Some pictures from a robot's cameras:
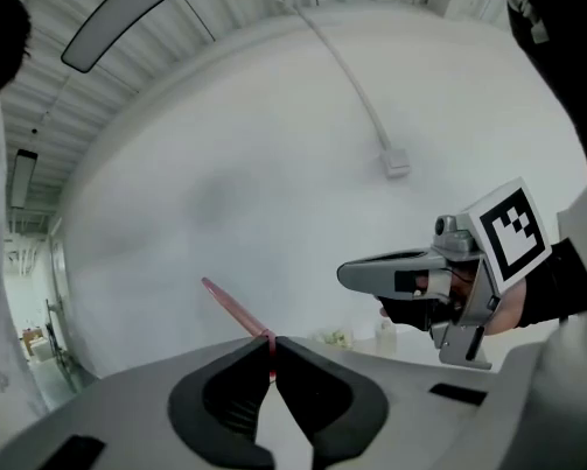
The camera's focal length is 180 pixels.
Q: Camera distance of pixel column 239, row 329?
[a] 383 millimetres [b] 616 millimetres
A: [b]
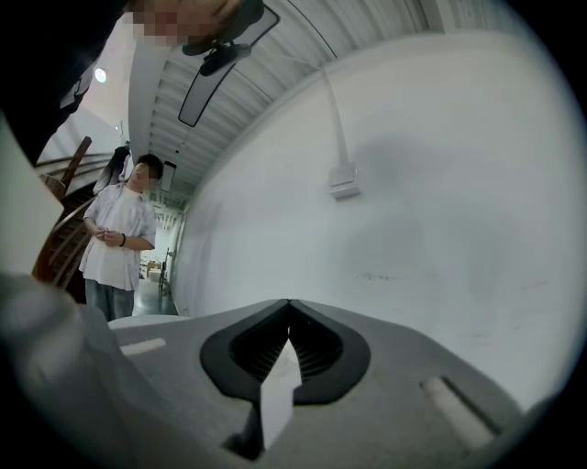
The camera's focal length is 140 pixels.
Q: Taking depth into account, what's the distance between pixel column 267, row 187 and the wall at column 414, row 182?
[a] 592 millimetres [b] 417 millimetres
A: [a]
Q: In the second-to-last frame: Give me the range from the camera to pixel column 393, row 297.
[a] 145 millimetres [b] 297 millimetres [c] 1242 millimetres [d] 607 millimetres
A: [a]
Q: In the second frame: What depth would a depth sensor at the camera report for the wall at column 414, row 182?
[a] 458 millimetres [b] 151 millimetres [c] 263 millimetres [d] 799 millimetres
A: [c]
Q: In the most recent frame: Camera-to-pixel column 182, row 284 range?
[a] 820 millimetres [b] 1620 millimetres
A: [b]
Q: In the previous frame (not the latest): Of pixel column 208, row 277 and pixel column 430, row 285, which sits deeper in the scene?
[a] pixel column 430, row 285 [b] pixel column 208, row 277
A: [b]
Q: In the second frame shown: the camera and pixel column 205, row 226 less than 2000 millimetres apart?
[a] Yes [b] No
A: [a]
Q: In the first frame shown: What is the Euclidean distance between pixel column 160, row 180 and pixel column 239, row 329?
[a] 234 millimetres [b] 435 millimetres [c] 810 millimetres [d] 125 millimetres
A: [c]
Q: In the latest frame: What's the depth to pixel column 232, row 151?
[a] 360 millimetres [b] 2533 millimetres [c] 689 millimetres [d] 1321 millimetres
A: [d]
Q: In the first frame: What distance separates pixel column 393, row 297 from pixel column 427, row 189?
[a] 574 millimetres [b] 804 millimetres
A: [a]
